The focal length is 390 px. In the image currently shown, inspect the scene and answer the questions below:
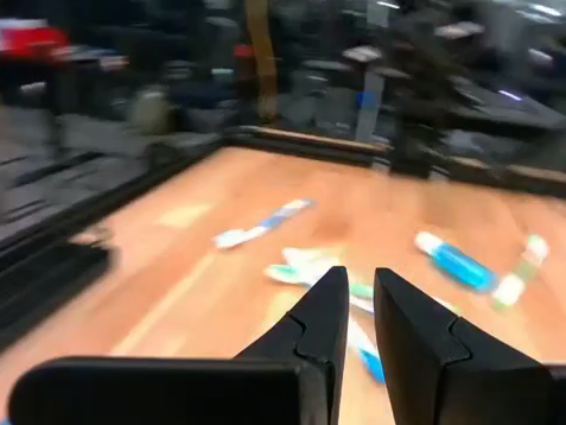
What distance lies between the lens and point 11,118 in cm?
388.8

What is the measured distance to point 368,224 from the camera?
0.504 m

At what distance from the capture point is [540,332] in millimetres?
326

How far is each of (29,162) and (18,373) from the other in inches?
125.06

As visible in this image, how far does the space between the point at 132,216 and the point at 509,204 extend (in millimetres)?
569

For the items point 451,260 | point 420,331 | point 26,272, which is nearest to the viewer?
point 420,331

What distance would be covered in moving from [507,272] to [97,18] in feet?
13.436

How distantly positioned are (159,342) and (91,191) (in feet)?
0.874

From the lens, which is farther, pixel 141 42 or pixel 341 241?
pixel 141 42

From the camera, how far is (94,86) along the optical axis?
3.833 meters

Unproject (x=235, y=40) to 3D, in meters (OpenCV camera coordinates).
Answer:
(-0.362, -1.340, 3.058)

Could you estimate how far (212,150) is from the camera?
29.38 inches

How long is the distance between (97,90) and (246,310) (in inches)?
161.04

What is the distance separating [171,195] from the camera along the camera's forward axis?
0.557 m

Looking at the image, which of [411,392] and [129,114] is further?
[129,114]

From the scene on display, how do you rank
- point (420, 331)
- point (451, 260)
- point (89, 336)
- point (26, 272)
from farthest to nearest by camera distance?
1. point (451, 260)
2. point (26, 272)
3. point (89, 336)
4. point (420, 331)

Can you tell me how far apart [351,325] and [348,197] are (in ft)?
0.953

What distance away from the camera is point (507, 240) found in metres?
0.486

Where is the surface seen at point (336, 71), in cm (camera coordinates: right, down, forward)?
(15.8, -41.0, 111.1)

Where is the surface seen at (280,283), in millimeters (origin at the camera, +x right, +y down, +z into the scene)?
(-1, 70, 381)

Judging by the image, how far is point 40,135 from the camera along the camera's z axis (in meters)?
3.491

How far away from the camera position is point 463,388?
50 millimetres

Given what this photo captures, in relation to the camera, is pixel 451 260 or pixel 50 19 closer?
pixel 451 260
